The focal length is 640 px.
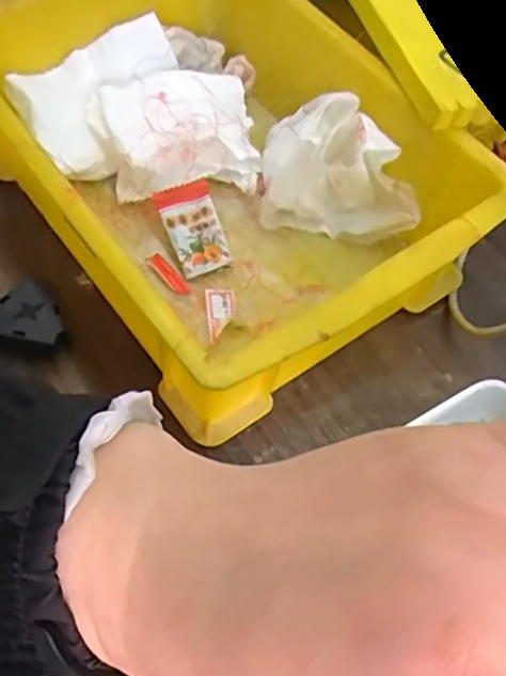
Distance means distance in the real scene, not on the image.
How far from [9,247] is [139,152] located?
3.41 inches

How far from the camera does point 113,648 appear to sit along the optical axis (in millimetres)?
141

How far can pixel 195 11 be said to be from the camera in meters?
0.40

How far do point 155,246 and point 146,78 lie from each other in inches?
3.89

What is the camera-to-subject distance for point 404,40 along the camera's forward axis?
0.32 m

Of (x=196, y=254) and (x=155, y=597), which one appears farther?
(x=196, y=254)

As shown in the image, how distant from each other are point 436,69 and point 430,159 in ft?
0.13

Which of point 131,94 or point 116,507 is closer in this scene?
point 116,507

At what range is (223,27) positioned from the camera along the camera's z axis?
404 mm

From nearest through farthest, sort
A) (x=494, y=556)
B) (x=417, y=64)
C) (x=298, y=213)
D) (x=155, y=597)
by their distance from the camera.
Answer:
(x=494, y=556) < (x=155, y=597) < (x=417, y=64) < (x=298, y=213)

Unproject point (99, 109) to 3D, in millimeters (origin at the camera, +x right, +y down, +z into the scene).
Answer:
(-83, -123, 349)

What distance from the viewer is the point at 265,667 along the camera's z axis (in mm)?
117

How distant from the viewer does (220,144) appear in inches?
13.52

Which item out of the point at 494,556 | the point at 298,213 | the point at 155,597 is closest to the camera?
the point at 494,556

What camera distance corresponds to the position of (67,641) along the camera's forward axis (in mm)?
144

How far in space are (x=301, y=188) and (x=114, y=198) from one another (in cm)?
10.5

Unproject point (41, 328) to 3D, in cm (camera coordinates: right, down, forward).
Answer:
(-9.8, -0.4, 29.4)

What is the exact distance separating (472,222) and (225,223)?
0.439 feet

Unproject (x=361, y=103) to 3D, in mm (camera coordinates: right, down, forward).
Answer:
(55, -119, 334)

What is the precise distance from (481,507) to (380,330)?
0.22 m

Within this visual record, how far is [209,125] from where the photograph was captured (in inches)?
13.23

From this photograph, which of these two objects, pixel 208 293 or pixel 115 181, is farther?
pixel 115 181

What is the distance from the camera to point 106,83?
35.7 cm
